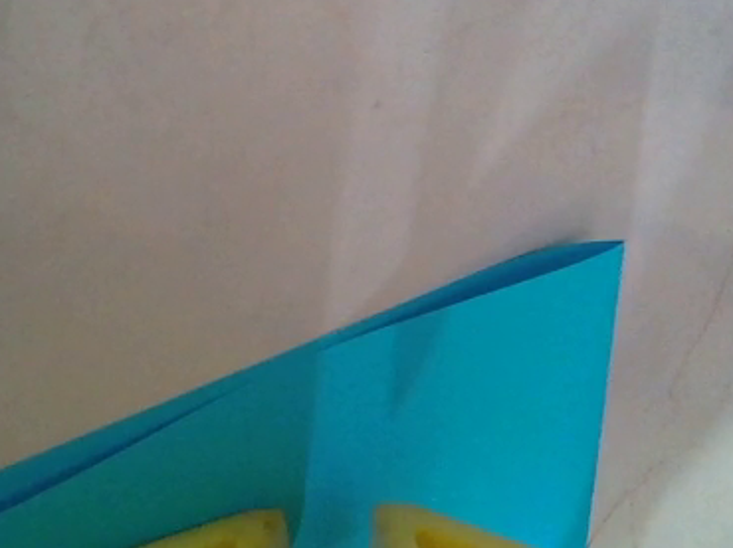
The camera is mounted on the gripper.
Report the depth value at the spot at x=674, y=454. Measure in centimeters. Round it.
15
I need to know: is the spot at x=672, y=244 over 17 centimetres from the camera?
no
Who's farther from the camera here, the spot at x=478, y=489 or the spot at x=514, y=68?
spot at x=478, y=489
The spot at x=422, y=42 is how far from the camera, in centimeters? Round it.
8
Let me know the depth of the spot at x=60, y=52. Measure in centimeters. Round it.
6
